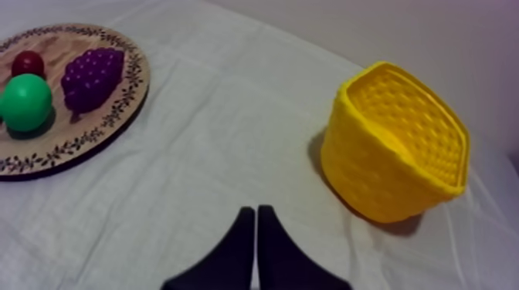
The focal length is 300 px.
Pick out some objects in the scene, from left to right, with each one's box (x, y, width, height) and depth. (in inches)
- round wooden board: [0, 24, 150, 156]; 10.2 in
- green ball: [0, 74, 52, 58]; 8.8 in
- red ball: [12, 51, 33, 26]; 10.5 in
- purple toy grapes: [61, 48, 63, 65]; 10.9 in
- yellow basket: [321, 62, 149, 160]; 10.2 in

